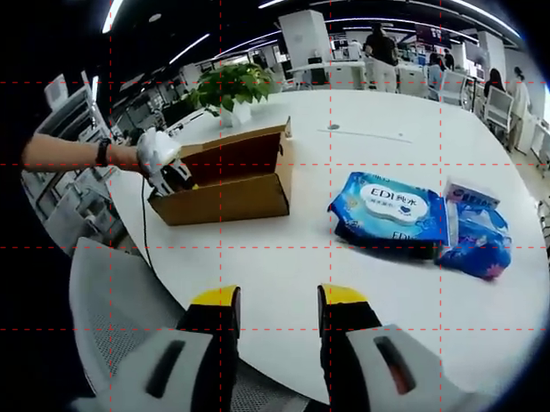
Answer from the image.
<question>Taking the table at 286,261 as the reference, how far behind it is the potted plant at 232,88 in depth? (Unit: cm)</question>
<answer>36.1 cm.</answer>
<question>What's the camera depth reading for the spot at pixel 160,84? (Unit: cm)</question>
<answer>399.1 cm.</answer>
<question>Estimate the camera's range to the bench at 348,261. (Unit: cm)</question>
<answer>23.3 cm.</answer>
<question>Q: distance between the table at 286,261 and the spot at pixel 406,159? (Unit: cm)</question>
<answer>34.5 cm.</answer>
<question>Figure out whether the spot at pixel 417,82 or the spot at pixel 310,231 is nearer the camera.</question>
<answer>The spot at pixel 310,231.</answer>
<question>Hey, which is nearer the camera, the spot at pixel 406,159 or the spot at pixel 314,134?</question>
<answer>The spot at pixel 406,159.</answer>
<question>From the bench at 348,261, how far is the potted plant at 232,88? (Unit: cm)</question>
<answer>71.7 cm.</answer>
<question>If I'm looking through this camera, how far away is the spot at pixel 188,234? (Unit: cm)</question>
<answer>35.6 cm.</answer>
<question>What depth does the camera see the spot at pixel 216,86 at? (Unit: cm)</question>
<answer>59.5 cm.</answer>
